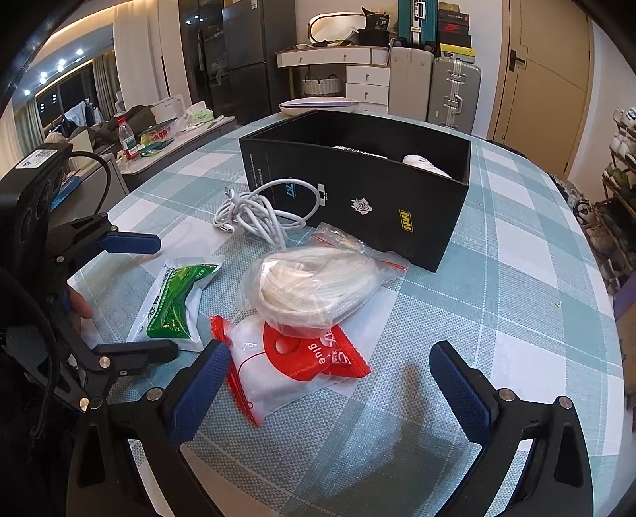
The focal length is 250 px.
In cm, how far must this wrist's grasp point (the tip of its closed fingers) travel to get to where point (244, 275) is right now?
8.5

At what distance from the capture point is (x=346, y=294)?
11.4 cm

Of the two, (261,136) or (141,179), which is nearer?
(261,136)

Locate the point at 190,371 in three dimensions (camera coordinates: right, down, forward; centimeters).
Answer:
(-5.4, 3.7, 7.9)

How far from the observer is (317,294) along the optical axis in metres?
0.106

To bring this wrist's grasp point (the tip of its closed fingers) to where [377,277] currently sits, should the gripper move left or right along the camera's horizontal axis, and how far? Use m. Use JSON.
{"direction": "right", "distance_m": 0.026}

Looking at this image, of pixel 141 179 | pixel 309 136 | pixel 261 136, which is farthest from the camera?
pixel 141 179

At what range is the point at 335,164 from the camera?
14.9 cm

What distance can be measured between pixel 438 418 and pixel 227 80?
9.562 feet

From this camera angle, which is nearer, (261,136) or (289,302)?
(289,302)

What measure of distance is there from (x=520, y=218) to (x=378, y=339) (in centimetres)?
24.5

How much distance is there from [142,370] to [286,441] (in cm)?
9.0

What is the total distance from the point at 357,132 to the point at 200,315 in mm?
233

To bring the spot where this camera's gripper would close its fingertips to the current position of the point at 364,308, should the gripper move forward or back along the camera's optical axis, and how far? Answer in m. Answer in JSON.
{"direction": "forward", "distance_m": 0.023}

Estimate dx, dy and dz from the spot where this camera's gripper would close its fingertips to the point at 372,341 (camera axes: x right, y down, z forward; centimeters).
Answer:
(2.4, 0.2, 0.8)

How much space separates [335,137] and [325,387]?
253 mm

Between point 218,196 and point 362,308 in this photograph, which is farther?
point 218,196

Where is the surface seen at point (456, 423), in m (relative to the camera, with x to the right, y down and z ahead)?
(0.069, 0.080, 0.101)

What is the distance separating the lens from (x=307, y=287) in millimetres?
108

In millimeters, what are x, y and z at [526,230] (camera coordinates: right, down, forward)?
(224, -51, 209)

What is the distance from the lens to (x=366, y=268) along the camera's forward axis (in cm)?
13.2

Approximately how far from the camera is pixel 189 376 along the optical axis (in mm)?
76

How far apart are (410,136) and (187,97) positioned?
133.27 inches

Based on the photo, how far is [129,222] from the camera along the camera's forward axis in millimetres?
231

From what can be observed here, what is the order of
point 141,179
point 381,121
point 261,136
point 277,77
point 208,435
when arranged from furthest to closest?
1. point 277,77
2. point 141,179
3. point 381,121
4. point 261,136
5. point 208,435

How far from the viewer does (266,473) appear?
0.289ft

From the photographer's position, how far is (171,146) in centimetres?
75.4
